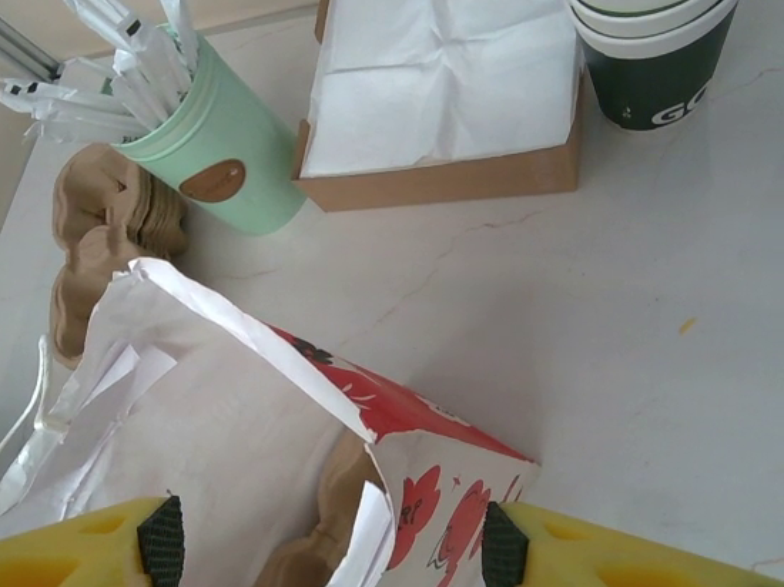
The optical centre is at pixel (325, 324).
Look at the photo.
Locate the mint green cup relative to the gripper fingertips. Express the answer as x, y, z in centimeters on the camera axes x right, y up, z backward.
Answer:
(-7.9, 16.5, -32.6)
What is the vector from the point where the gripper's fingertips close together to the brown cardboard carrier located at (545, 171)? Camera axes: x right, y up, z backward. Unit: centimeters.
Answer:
(14.6, 13.6, -27.9)
